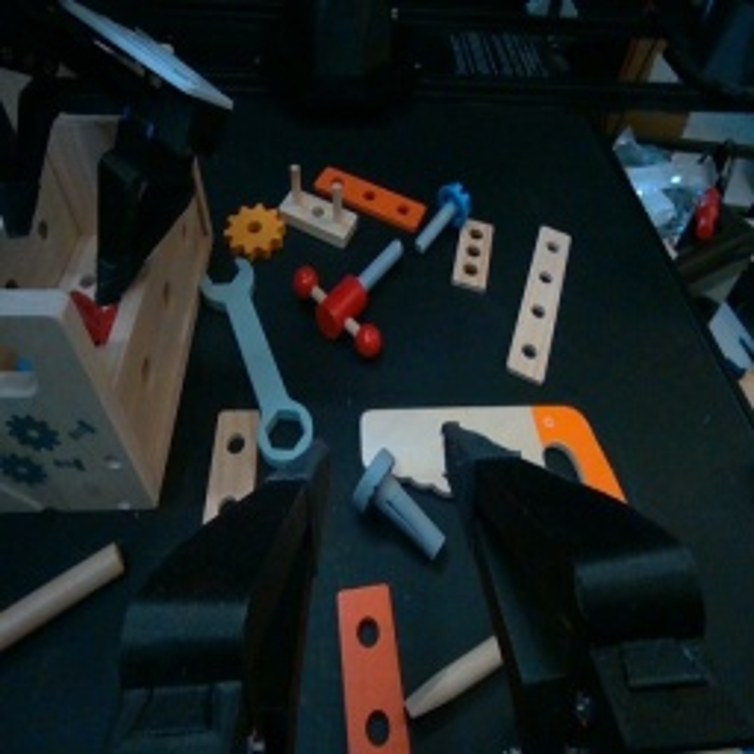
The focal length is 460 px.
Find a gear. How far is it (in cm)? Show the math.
Pixel: (257, 231)
Edges: (231, 249), (279, 214)
Span in pixels = √((279 - 231)² + (249 - 214)²) = 59 px
Actual span ≈ 4.6 cm
Depth = focal length · actual span / span in pixels = 460 · 4.6 / 59 = 35.9 cm
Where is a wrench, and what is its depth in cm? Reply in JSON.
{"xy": [234, 296], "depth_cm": 34.3}
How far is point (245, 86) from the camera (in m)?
0.501
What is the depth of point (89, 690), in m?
0.221
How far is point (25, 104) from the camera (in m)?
0.210
